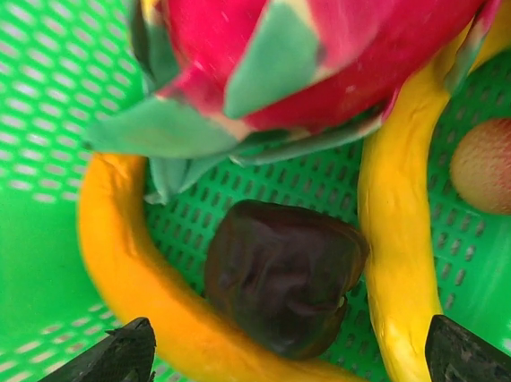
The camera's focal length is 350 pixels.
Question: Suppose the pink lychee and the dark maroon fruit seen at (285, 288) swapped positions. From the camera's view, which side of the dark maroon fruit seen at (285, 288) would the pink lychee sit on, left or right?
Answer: left

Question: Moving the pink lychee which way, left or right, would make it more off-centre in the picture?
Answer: right

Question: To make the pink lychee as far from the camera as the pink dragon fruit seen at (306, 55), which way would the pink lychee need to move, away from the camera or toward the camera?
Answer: toward the camera

